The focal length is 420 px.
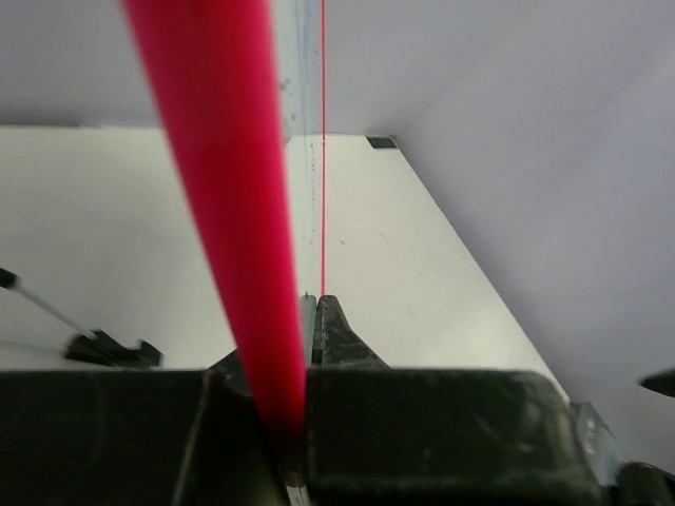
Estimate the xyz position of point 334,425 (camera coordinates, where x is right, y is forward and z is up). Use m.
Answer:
(0.000, 0.034, -0.014)

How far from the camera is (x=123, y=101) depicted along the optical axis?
0.46 meters

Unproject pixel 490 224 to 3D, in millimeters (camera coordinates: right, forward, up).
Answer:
(365, 935, 75)

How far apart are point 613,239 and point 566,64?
0.35 meters

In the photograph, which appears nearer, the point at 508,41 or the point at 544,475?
the point at 544,475

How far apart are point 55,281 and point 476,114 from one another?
848mm

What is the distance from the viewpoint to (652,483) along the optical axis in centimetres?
59.7

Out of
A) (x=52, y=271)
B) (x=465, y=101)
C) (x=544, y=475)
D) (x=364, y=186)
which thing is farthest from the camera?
(x=465, y=101)

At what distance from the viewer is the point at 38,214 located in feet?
1.24

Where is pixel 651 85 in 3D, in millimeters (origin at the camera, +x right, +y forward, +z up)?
(567, 722, 302)

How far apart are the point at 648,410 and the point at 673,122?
56.9cm

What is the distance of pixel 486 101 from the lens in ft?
2.90

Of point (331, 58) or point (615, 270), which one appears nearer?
point (331, 58)

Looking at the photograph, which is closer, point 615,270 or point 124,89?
point 124,89

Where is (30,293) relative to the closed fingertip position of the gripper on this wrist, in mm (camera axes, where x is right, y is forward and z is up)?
(-244, 191, -14)

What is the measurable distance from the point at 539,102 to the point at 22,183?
0.87 meters

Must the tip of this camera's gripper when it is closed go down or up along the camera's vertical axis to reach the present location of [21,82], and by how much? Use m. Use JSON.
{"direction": "up", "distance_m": 0.176}

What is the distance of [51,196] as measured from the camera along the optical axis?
395mm

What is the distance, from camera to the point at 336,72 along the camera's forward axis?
2.076 feet

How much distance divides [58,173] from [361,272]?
409 millimetres

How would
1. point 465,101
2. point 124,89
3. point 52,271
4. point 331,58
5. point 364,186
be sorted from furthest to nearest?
point 465,101, point 364,186, point 331,58, point 124,89, point 52,271

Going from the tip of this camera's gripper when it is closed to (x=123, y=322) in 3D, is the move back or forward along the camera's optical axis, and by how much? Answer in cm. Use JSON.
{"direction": "forward", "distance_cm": 22.8}

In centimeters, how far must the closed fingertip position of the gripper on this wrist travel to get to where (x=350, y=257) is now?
49.4

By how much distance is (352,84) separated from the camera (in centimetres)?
69.0

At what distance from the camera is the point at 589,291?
85.1cm

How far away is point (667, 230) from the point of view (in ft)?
2.48

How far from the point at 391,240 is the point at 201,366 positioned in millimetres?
435
